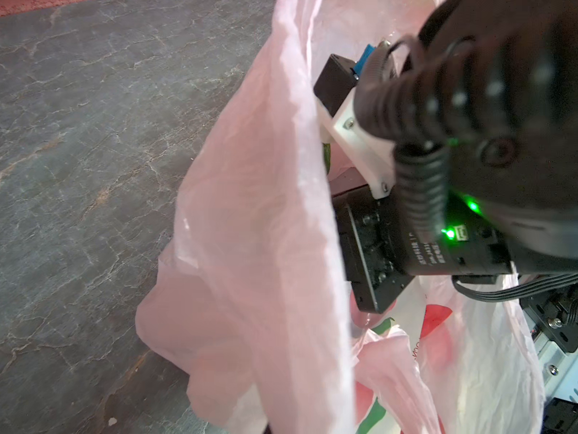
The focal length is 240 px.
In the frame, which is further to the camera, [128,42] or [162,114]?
[128,42]

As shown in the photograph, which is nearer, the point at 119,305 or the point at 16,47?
the point at 119,305

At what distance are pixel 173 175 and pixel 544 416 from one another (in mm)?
485

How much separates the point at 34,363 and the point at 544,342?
1.765 ft

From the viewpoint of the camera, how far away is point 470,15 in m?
0.058

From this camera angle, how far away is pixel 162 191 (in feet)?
1.014

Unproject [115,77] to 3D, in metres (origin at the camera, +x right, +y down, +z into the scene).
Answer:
(-0.250, -0.188, 0.369)

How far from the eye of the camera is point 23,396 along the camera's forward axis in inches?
9.05

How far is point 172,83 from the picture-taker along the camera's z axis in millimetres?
374

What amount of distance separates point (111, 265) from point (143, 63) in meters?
0.289

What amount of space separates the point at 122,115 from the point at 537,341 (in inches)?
23.26

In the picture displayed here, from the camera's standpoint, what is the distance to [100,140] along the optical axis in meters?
0.328

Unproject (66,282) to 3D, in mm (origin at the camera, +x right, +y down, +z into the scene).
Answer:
(-226, 62, 266)

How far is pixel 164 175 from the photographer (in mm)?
318

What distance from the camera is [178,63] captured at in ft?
1.279

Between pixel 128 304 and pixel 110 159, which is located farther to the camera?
pixel 110 159

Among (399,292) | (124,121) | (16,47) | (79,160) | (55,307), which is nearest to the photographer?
(399,292)

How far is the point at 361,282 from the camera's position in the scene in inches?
5.17

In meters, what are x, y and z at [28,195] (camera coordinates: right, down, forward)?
(-0.293, -0.023, 0.296)

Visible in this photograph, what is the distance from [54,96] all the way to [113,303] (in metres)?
0.284

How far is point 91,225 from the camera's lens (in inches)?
11.35

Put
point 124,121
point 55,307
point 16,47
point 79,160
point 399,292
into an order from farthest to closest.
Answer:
point 16,47 > point 124,121 > point 79,160 > point 55,307 > point 399,292

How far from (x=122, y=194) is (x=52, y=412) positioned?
19.9cm
